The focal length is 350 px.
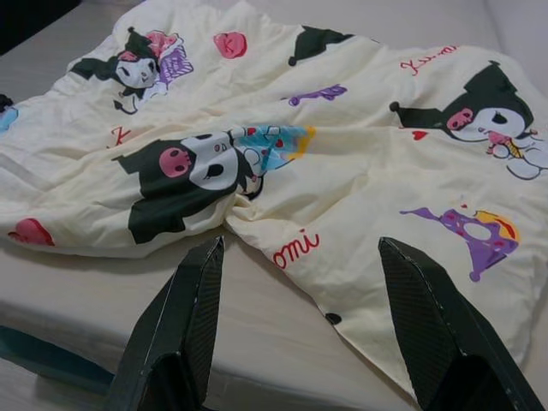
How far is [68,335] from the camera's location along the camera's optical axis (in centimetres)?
42.8

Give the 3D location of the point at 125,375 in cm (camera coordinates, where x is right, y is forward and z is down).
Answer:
(-2.7, 6.4, 3.1)

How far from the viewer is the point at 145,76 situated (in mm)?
668

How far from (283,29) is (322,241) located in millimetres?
517

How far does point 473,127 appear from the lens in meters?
0.532

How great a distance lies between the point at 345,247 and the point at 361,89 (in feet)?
1.068

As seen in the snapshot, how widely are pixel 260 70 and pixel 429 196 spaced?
15.61 inches

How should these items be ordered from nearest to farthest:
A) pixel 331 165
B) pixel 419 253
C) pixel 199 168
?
pixel 419 253 → pixel 199 168 → pixel 331 165

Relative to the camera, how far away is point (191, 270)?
0.086 m

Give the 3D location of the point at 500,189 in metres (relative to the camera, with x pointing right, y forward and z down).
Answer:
(0.290, 0.457, -0.017)

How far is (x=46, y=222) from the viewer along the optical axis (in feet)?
1.446

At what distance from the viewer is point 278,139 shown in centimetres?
50.3

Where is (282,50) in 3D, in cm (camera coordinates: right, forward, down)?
(1.6, 70.7, -30.6)

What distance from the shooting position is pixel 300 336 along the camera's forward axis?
419mm

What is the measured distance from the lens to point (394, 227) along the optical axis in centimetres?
42.5

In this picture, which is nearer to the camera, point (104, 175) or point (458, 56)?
point (104, 175)

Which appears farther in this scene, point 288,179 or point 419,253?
point 288,179

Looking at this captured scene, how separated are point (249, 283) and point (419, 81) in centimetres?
45.4

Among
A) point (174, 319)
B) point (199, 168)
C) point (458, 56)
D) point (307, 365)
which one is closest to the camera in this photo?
point (174, 319)

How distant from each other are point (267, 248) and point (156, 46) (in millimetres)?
528

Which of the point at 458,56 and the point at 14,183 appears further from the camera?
the point at 458,56

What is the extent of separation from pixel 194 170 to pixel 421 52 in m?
0.523

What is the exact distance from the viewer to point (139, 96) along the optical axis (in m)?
0.646
